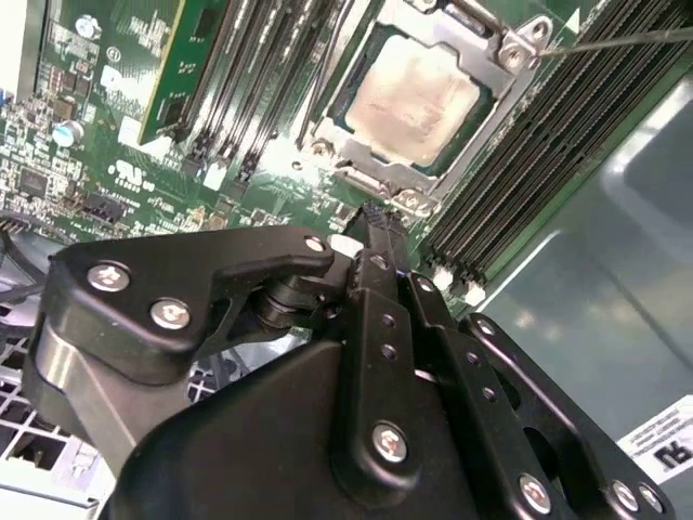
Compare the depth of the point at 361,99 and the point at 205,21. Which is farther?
The point at 361,99
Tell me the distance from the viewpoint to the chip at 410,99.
16.8 centimetres
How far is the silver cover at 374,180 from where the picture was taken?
19.0 centimetres
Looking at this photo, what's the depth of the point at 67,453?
20.4 centimetres
